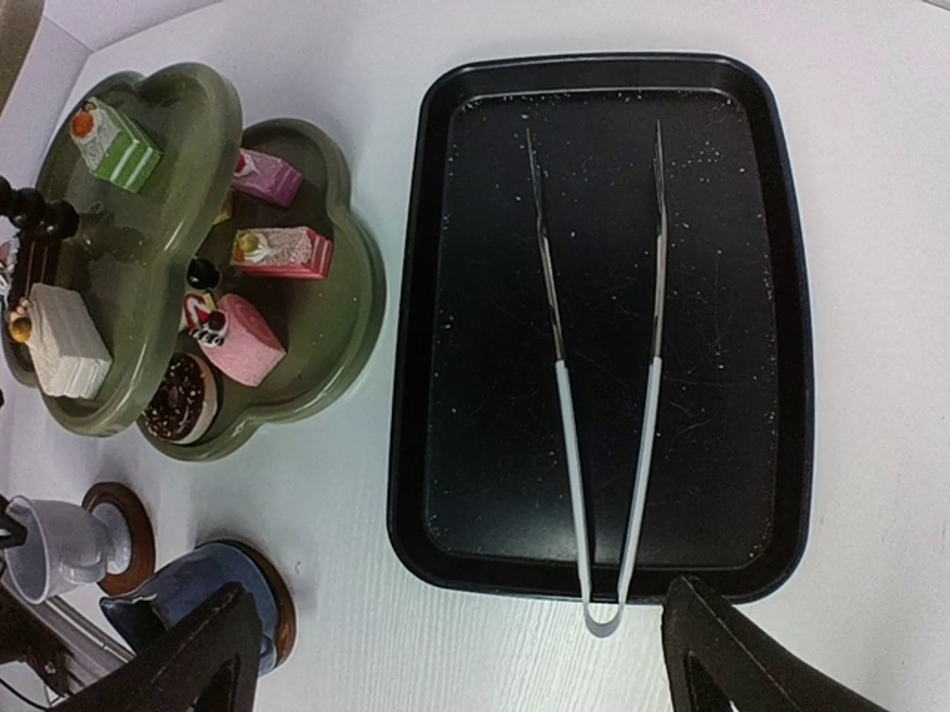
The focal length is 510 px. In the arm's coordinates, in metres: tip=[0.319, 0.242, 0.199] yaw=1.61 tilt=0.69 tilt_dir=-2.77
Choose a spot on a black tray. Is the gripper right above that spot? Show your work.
Black tray: pixel (480, 500)
Spot straight below the gripper: (554, 508)
Offset right in the picture ≈ -0.044 m
Offset up in the picture ≈ 0.006 m
Picture right, in the arm's axes = (cos(yaw), sin(yaw)) = (cos(1.61), sin(1.61)) = (-0.039, 0.999)
Picture up, in the arm's axes = (-sin(yaw), cos(yaw)) = (-0.999, -0.039)
Move = offset right × picture right + offset up × picture up = -0.044 × (-0.039, 0.999) + 0.006 × (-0.999, -0.039) = (-0.004, -0.044) m
Target = tip + move = (0.319, 0.242) + (-0.004, -0.044) = (0.315, 0.198) m
Length of the move = √((-0.004)² + (-0.044)²) = 0.044 m
Lined up (within 0.02 m)? 0.044 ≥ 0.02, so no
